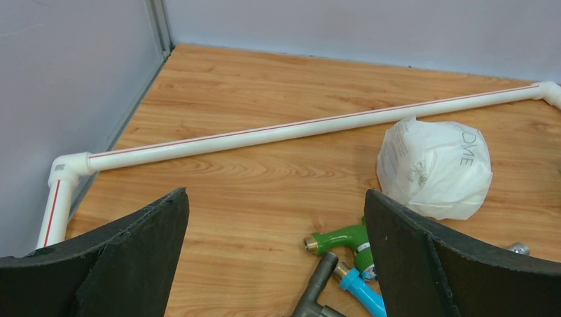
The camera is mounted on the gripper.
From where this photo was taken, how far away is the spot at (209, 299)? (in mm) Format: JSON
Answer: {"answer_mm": 333}
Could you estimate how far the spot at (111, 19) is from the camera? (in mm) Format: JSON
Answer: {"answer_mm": 507}
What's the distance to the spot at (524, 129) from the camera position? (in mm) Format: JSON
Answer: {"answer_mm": 553}
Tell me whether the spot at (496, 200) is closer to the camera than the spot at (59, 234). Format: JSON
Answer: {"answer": false}
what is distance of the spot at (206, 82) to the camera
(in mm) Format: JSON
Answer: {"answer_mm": 587}
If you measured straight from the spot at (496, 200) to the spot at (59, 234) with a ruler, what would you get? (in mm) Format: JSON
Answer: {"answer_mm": 587}
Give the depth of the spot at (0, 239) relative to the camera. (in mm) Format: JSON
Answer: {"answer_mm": 345}
